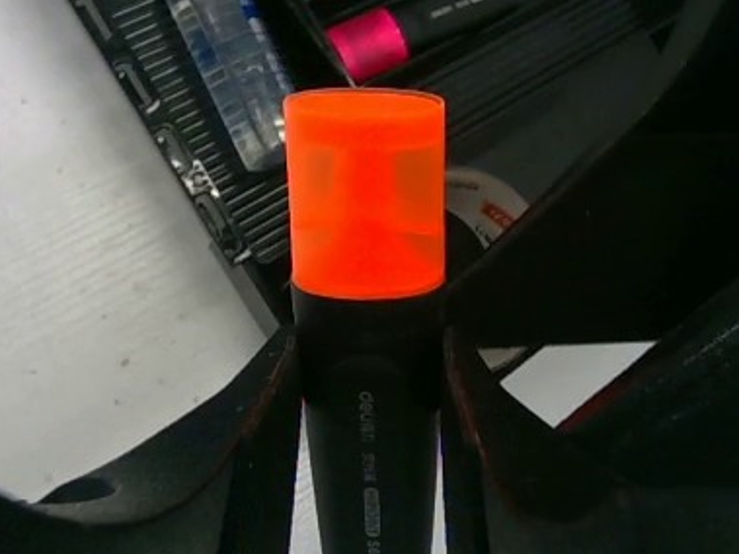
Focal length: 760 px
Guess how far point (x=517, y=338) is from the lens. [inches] The depth is 6.8 inches.
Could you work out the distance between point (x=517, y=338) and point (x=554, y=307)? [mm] The distance is about 11 millimeters.
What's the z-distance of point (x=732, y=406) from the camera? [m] It's 0.091 meters away.
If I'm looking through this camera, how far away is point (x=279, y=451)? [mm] It's about 110 millimeters away.
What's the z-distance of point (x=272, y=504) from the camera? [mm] 103 millimeters from the camera.
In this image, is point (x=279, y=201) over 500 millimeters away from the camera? nope
